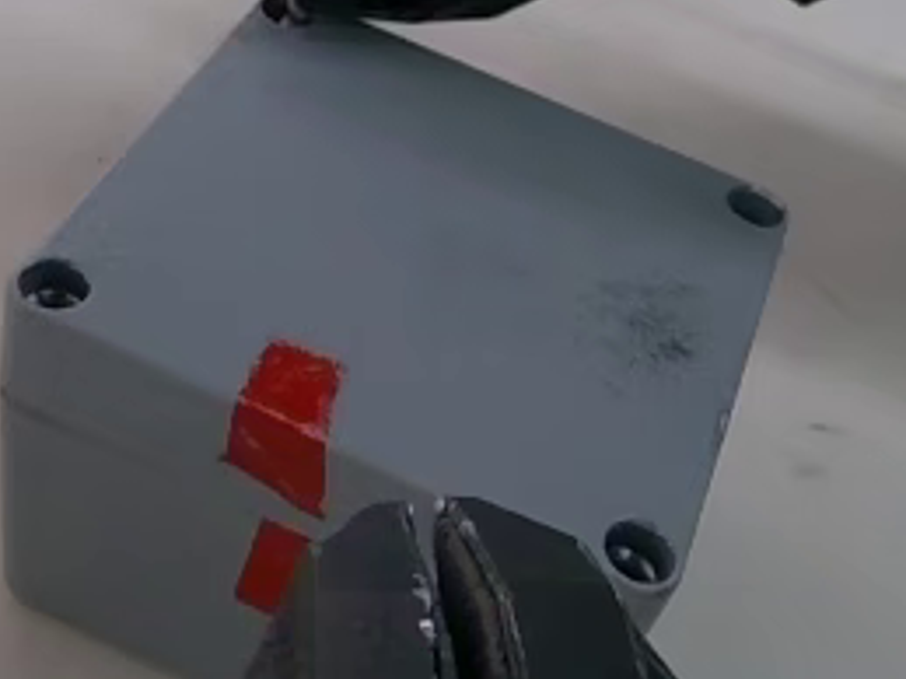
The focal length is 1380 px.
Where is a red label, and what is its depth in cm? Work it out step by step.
Location: (281, 418)
Edge pixels: (273, 486), (293, 344)
Size in the image = √((293 − 273)² + (486 − 344)²) = 143 px
Physical size ≈ 1.5 cm
Distance = focal length × physical size / size in the image = 1380 × 1.5 / 143 = 14.5 cm
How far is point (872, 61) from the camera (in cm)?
30.9
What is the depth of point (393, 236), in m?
0.159
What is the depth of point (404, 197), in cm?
16.3
